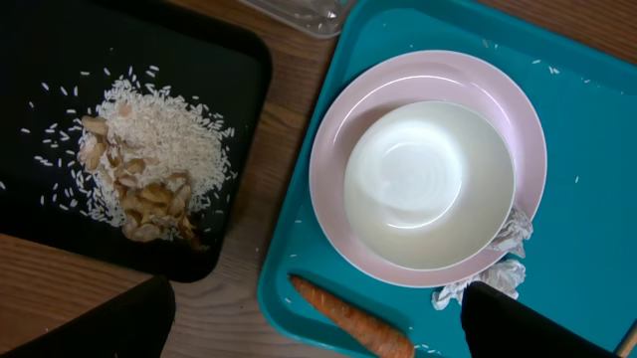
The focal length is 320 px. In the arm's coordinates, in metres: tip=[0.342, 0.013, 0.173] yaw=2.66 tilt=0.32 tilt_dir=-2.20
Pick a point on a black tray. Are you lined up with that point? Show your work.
Black tray: pixel (65, 36)
Spot straight below the gripper: (308, 194)
Error right in the image ≈ -0.185 m
Error up in the image ≈ 0.117 m
Image right, in the arm's axes = (cos(yaw), sin(yaw)) = (cos(2.66), sin(2.66)) = (-0.886, 0.463)
Image up, in the arm's axes = (-sin(yaw), cos(yaw)) = (-0.463, -0.886)
Move = error right × image right + error up × image up = -0.185 × (-0.886, 0.463) + 0.117 × (-0.463, -0.886) = (0.110, -0.189) m
New position = tip + move = (0.342, 0.013) + (0.110, -0.189) = (0.452, -0.176) m
Distance to move = √(0.110² + (-0.189)²) = 0.219 m
Lined up (within 0.02 m)? 0.219 ≥ 0.02, so no
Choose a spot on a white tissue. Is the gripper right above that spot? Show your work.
White tissue: pixel (516, 232)
Spot straight below the gripper: (308, 194)
Error right in the image ≈ 0.155 m
Error up in the image ≈ -0.024 m
Image right, in the arm's axes = (cos(yaw), sin(yaw)) = (cos(2.66), sin(2.66)) = (-0.886, 0.463)
Image up, in the arm's axes = (-sin(yaw), cos(yaw)) = (-0.463, -0.886)
Move = error right × image right + error up × image up = 0.155 × (-0.886, 0.463) + (-0.024) × (-0.463, -0.886) = (-0.126, 0.093) m
New position = tip + move = (0.342, 0.013) + (-0.126, 0.093) = (0.216, 0.106) m
Distance to move = √((-0.126)² + 0.093²) = 0.157 m
Lined up (within 0.02 m)? 0.157 ≥ 0.02, so no
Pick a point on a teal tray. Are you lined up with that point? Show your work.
Teal tray: pixel (578, 288)
Spot straight below the gripper: (308, 194)
Error right in the image ≈ 0.247 m
Error up in the image ≈ -0.091 m
Image right, in the arm's axes = (cos(yaw), sin(yaw)) = (cos(2.66), sin(2.66)) = (-0.886, 0.463)
Image up, in the arm's axes = (-sin(yaw), cos(yaw)) = (-0.463, -0.886)
Move = error right × image right + error up × image up = 0.247 × (-0.886, 0.463) + (-0.091) × (-0.463, -0.886) = (-0.177, 0.195) m
New position = tip + move = (0.342, 0.013) + (-0.177, 0.195) = (0.165, 0.208) m
Distance to move = √((-0.177)² + 0.195²) = 0.263 m
Lined up (within 0.02 m)? 0.263 ≥ 0.02, so no
